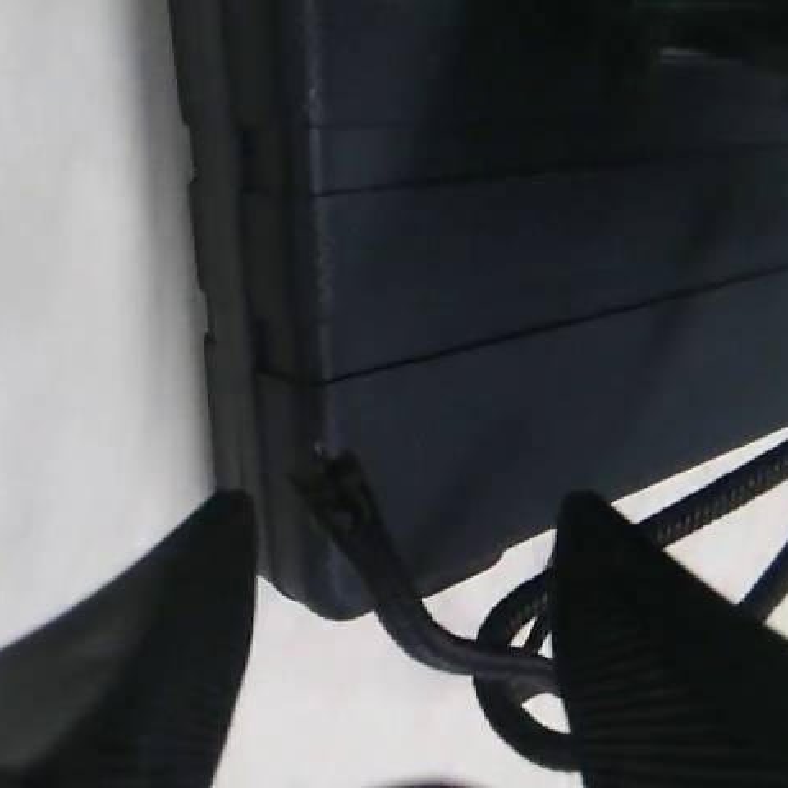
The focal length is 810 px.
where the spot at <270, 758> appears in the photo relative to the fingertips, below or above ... Below
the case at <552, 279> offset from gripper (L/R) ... Right by 4.0 centimeters
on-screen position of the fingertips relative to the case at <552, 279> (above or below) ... Below
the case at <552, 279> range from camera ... 19.7 centimeters
